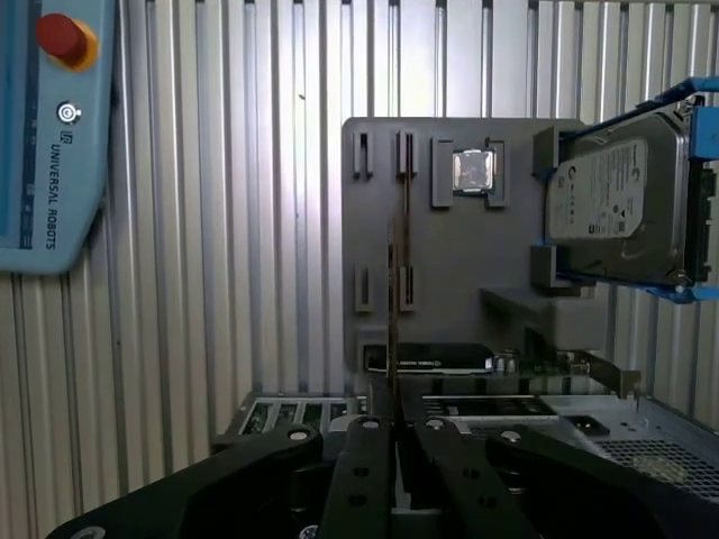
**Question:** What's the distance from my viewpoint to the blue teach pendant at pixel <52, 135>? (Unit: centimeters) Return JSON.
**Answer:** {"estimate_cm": 33.0}

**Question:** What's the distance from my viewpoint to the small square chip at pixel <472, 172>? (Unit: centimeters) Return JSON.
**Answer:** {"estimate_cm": 36.2}

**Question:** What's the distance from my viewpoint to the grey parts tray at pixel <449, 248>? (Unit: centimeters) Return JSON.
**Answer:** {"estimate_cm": 37.4}

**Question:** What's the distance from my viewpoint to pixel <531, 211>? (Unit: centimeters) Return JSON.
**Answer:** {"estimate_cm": 37.5}

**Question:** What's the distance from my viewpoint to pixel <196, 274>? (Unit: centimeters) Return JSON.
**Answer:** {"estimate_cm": 37.6}

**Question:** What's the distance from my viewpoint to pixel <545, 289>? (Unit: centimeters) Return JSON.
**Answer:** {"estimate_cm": 37.9}

